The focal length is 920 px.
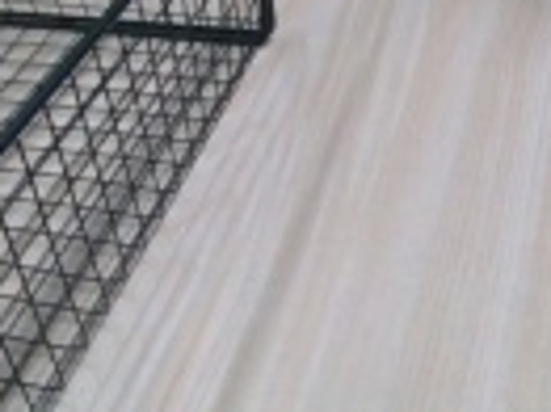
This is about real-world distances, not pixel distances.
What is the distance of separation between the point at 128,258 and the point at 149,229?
0.044ft

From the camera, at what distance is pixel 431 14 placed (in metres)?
0.367

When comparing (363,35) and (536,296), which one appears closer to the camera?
(536,296)

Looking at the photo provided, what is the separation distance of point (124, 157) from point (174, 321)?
0.256 feet

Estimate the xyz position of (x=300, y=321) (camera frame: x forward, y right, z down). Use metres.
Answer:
(0.255, 0.007, 0.031)

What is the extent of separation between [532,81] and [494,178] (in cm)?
5.6

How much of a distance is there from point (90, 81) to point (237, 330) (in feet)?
0.472

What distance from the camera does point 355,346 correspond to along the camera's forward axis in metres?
0.247

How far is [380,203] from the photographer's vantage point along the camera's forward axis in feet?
0.941

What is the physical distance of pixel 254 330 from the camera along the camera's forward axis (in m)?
0.255

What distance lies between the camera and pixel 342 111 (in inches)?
12.80

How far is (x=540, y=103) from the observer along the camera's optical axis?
314 millimetres

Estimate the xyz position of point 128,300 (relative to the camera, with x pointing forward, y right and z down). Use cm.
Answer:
(26.9, -4.2, 2.7)

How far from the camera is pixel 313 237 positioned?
0.279 metres

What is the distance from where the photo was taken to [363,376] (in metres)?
0.239

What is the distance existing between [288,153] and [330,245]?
0.157 feet

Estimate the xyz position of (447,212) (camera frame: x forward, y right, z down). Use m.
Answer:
(0.280, 0.053, 0.002)

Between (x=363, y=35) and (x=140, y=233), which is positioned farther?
(x=363, y=35)

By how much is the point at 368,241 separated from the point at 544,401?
2.82 inches

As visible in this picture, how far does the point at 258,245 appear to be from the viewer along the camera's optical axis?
0.917 ft
